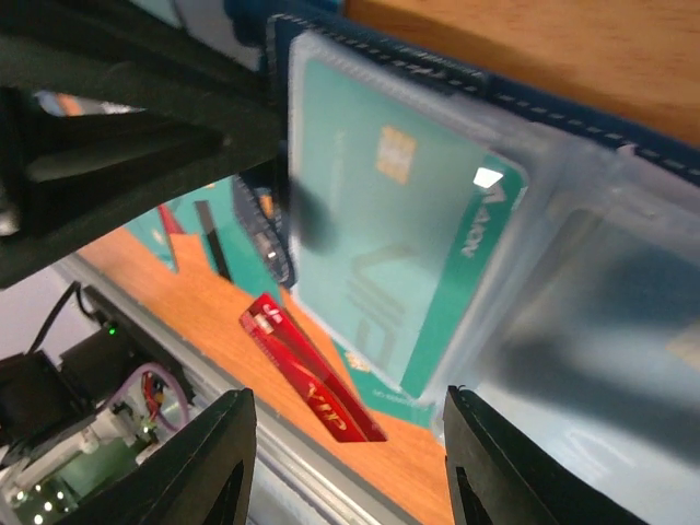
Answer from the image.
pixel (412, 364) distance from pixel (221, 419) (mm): 61
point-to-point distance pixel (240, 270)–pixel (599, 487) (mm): 153
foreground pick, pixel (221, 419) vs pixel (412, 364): pixel (221, 419)
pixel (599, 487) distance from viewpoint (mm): 94
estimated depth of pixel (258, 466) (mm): 372
